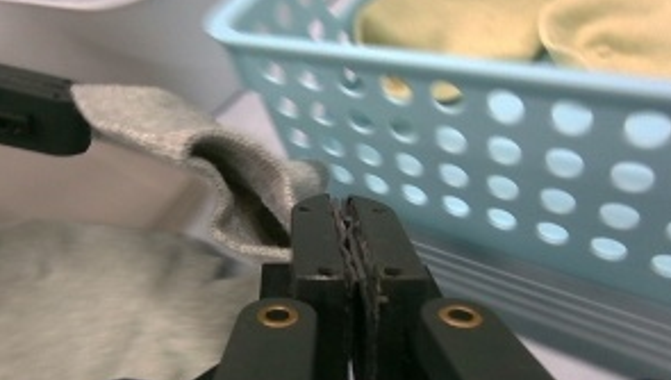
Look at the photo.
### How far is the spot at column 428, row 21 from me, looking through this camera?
Around 24.5 cm.

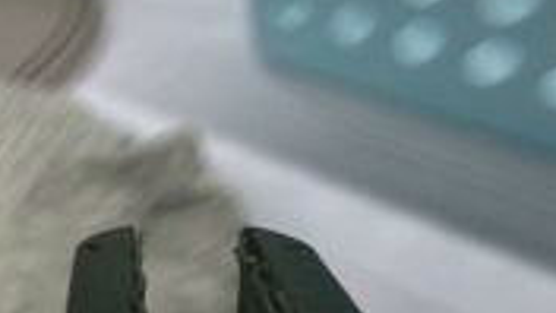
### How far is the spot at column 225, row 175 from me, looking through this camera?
Around 16.3 cm.

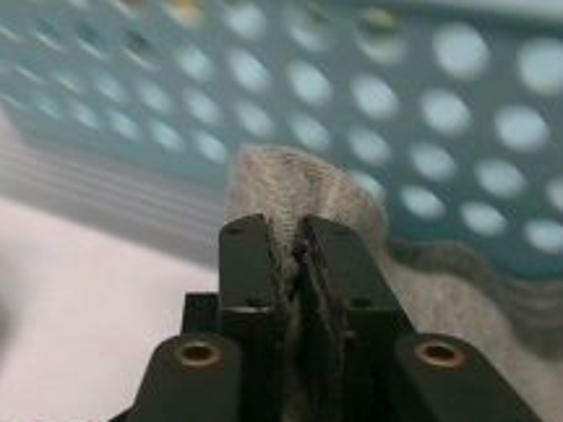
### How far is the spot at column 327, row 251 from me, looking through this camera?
Around 8.8 cm.

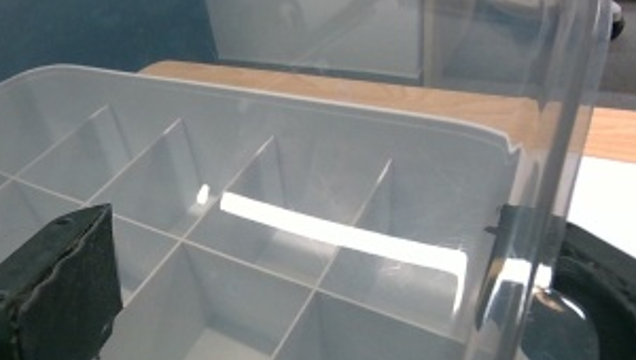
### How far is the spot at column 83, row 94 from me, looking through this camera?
Around 28.3 cm.

